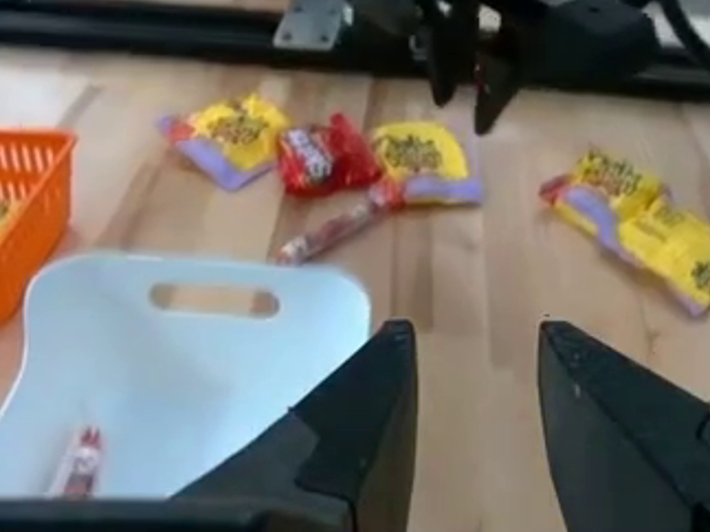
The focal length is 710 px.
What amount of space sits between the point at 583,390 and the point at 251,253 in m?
0.361

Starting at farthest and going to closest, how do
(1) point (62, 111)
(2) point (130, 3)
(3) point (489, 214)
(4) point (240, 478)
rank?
(2) point (130, 3), (1) point (62, 111), (3) point (489, 214), (4) point (240, 478)

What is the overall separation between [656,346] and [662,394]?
334mm

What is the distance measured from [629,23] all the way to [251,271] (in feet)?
0.674

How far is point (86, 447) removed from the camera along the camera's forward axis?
12.58 inches

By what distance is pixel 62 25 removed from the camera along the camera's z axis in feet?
1.993

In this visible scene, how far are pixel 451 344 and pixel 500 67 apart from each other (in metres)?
0.148

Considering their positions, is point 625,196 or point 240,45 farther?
point 240,45

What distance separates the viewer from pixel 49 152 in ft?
1.393

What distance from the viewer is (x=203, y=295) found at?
1.084ft

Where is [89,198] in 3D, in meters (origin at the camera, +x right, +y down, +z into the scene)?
(-0.167, -0.043, 0.464)

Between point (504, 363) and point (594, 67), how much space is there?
0.158 metres

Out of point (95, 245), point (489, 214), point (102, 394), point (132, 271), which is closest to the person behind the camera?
point (132, 271)

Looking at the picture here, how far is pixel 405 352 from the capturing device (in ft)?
0.305

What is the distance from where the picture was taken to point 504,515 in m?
0.311

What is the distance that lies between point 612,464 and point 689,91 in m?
0.585

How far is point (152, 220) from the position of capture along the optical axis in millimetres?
452

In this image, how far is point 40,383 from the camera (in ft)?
0.993

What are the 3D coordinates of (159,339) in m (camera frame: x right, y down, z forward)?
(-0.088, 0.033, 0.335)

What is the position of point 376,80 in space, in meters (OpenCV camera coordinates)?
(0.019, -0.156, 0.590)

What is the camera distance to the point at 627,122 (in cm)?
55.1

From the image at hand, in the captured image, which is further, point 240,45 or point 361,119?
point 240,45
